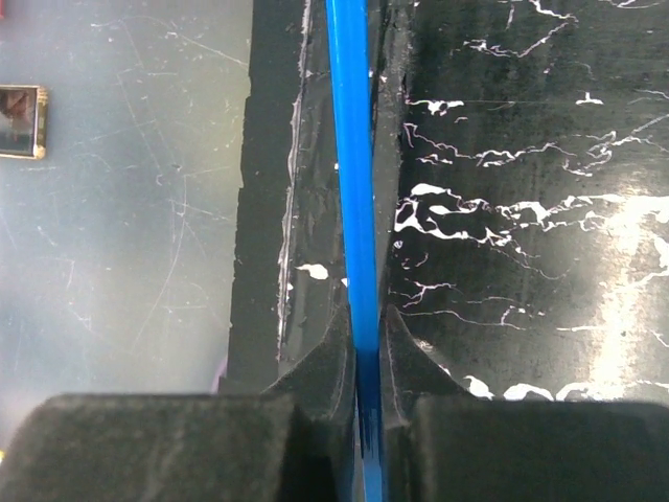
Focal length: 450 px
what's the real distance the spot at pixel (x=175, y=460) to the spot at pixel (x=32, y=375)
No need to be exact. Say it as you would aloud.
Sixty-four centimetres.
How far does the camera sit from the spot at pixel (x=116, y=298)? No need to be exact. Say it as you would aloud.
Fifty centimetres.
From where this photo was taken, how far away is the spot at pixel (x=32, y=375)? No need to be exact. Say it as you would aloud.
Fifty-six centimetres.
